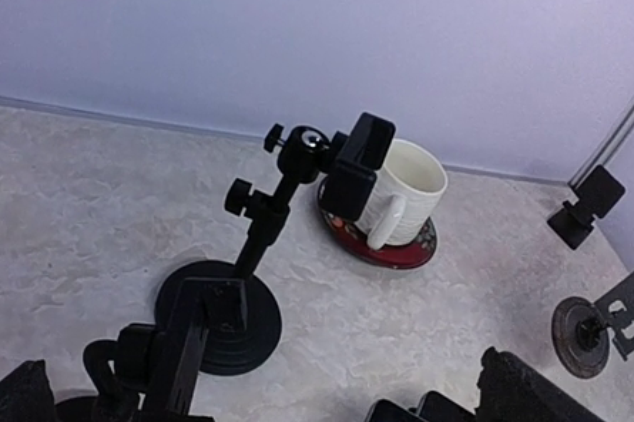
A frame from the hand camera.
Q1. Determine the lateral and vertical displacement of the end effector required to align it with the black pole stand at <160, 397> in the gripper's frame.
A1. Left 0.033 metres / down 0.050 metres

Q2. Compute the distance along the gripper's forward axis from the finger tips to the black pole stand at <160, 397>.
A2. 0.032 metres

